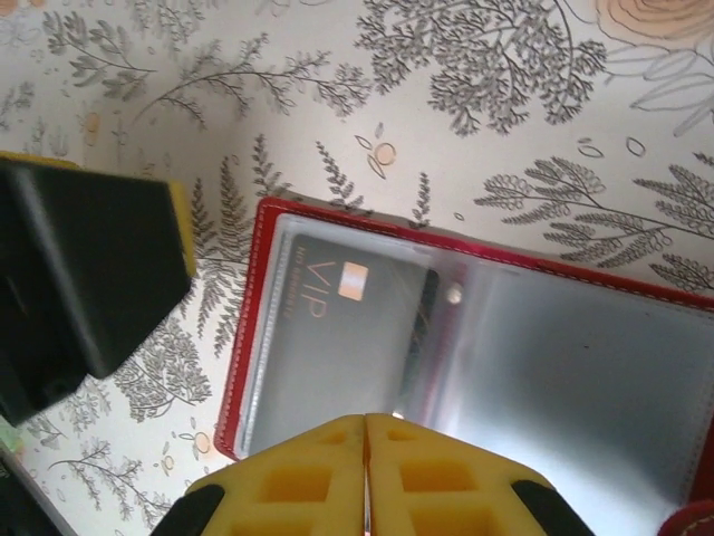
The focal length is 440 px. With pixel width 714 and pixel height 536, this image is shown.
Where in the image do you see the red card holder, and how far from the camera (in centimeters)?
(240, 336), 17.7 centimeters

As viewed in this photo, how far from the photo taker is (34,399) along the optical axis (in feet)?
0.368

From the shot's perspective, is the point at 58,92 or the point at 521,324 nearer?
the point at 521,324

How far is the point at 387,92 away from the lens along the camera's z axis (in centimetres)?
14.6

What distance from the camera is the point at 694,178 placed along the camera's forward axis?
0.106m

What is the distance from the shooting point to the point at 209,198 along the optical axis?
0.186 m

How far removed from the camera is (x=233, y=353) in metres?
0.179

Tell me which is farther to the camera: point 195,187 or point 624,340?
point 195,187

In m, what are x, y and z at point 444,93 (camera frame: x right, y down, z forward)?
(0.026, -0.055, 0.136)

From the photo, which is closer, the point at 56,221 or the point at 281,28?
the point at 56,221

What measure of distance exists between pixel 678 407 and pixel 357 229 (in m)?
0.103

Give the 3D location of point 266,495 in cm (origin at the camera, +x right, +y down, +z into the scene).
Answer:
(-1.4, 3.4, 6.5)

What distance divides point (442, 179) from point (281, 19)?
3.68 inches

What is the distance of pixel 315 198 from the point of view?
16.0 centimetres

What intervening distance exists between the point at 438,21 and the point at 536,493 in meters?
0.134

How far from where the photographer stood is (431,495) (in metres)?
0.061

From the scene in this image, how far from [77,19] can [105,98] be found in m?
0.054

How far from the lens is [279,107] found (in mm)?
168
